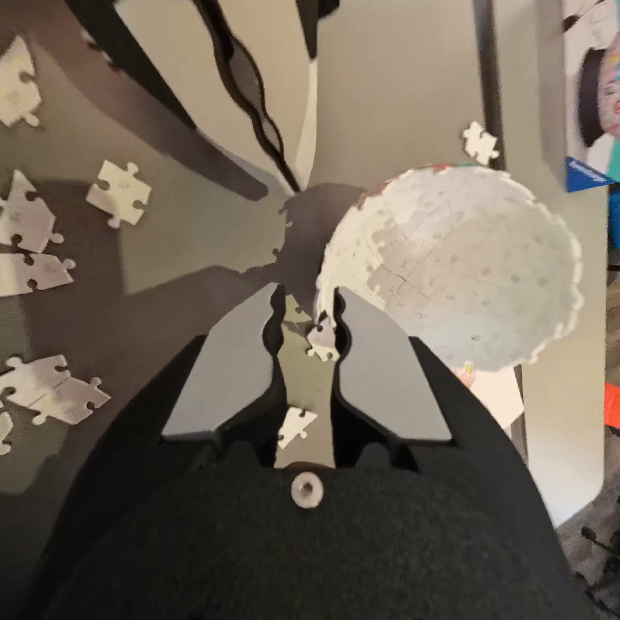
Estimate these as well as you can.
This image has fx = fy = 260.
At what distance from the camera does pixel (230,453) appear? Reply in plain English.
The distance from the camera to pixel (230,453) is 5.8 cm.
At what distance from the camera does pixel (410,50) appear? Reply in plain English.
The distance from the camera to pixel (410,50) is 20.5 cm.
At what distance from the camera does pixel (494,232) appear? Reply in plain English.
The distance from the camera to pixel (494,232) is 16.5 cm.
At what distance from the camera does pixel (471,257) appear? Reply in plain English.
The distance from the camera to pixel (471,257) is 18.5 cm.
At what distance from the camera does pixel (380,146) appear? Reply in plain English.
The distance from the camera to pixel (380,146) is 21.0 cm.
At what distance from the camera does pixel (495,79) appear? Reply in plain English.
The distance from the camera to pixel (495,79) is 23.4 cm.
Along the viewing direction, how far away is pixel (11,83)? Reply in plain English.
From the viewpoint of this photo, pixel (11,83) is 13.7 cm away.
